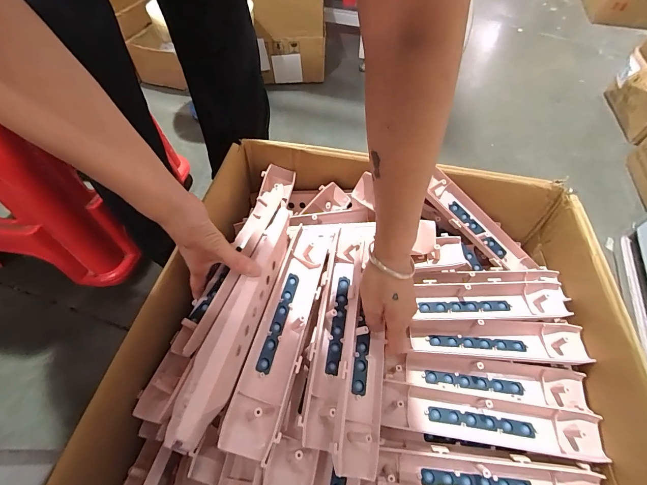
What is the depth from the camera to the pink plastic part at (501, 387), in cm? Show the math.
Edges: (386, 361), (584, 393)
Real size parallel to the image plane ~ 27.1 cm
Size in pixels = sqrt((584 - 386)**2 + (393 - 361)**2) = 201 px
Focal length ~ 310 px
Distance from the camera = focal length * real size / size in pixels = 310 * 27.1 / 201 = 41.8 cm
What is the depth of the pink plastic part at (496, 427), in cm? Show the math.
Edges: (382, 403), (600, 440)
Real size parallel to the image plane ~ 27.3 cm
Size in pixels = sqrt((600 - 382)**2 + (440 - 403)**2) = 221 px
Distance from the camera = focal length * real size / size in pixels = 310 * 27.3 / 221 = 38.3 cm
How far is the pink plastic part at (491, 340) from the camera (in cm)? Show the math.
Edges: (410, 333), (584, 346)
Real size parallel to the image plane ~ 24.2 cm
Size in pixels = sqrt((584 - 410)**2 + (346 - 333)**2) = 174 px
Distance from the camera = focal length * real size / size in pixels = 310 * 24.2 / 174 = 43.1 cm
